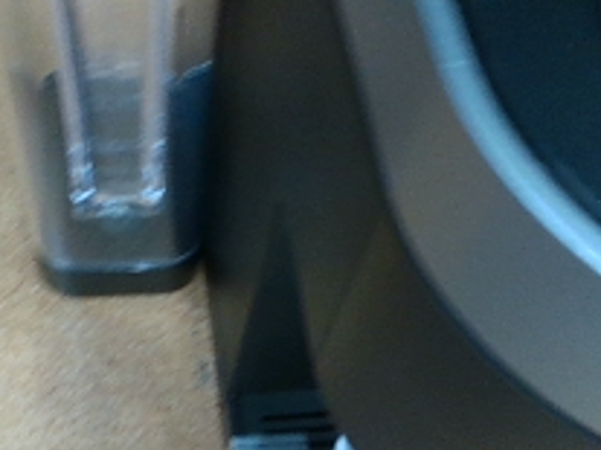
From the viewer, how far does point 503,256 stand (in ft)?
0.41

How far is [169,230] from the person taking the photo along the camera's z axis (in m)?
0.39

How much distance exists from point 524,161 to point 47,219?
11.52 inches

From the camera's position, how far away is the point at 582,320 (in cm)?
11.8

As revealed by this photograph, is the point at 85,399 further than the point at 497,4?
Yes

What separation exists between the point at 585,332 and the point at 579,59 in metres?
0.04

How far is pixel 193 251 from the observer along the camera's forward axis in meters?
0.41

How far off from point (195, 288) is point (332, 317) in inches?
9.74

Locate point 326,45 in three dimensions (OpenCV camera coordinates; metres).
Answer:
(0.005, -0.037, 0.182)

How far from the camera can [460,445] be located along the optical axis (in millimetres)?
163

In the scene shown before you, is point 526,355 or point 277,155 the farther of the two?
point 277,155

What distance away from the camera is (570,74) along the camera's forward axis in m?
0.13

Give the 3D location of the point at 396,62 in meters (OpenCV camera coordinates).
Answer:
(0.015, -0.026, 0.143)

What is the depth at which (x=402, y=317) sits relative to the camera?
0.16 meters

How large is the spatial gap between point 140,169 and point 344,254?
10.2 cm

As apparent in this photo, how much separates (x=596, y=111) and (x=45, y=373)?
331 mm

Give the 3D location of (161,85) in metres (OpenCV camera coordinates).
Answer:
(-0.037, -0.037, 0.233)

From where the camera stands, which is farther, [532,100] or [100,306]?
[100,306]

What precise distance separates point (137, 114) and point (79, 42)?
0.100 ft

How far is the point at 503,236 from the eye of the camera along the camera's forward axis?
0.12 m

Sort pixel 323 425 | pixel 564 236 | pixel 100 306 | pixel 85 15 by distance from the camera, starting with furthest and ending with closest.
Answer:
pixel 100 306
pixel 323 425
pixel 85 15
pixel 564 236

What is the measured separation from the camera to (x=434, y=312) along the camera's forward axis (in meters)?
0.15

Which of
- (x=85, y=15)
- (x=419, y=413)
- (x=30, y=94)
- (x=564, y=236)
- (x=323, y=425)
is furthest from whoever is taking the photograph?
(x=323, y=425)
